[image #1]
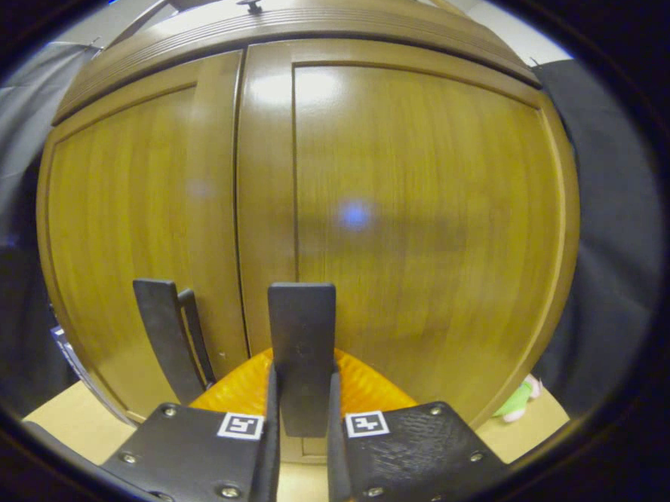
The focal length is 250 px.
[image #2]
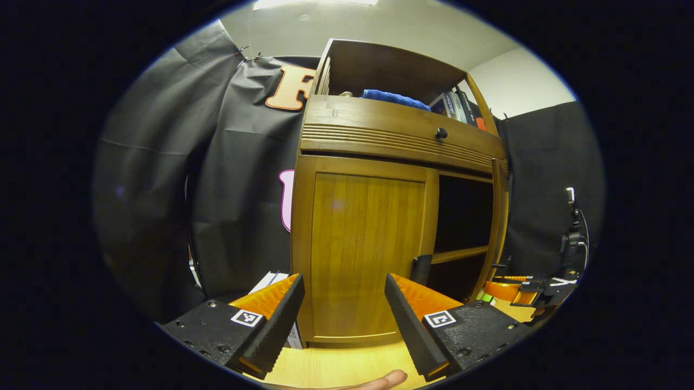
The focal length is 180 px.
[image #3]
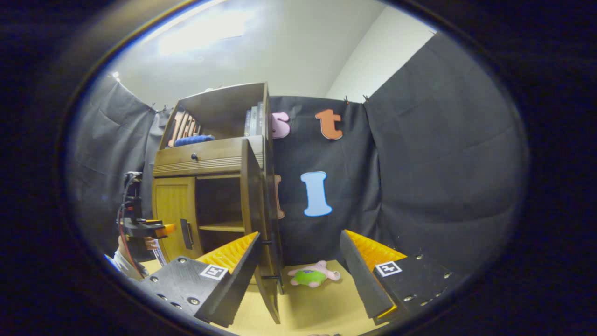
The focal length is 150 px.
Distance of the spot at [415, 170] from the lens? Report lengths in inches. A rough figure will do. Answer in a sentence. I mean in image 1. The spot at [415, 170] lies at roughly 5 inches from the camera.
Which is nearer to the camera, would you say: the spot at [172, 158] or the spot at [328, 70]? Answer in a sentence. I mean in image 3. Of the spot at [172, 158] and the spot at [328, 70], the one in front from the camera's view is the spot at [172, 158].
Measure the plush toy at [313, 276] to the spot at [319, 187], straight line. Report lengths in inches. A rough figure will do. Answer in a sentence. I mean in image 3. In the real scene, the plush toy at [313, 276] and the spot at [319, 187] are separated by 23 inches, point to point.
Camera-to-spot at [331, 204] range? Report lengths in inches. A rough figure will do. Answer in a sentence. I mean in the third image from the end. Relative to the camera, the spot at [331, 204] sits at a depth of 5 inches.
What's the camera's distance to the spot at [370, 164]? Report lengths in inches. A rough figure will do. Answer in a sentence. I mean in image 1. From the lens, the spot at [370, 164] is about 5 inches away.
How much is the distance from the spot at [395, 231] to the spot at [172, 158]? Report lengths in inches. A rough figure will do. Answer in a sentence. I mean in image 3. The vector from the spot at [395, 231] to the spot at [172, 158] has a length of 50 inches.
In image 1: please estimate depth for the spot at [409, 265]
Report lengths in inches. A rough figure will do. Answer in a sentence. The image puts the spot at [409, 265] at a depth of 5 inches.
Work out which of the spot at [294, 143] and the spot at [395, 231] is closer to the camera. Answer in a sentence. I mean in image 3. Between the spot at [294, 143] and the spot at [395, 231], the lens is nearest to the spot at [395, 231].
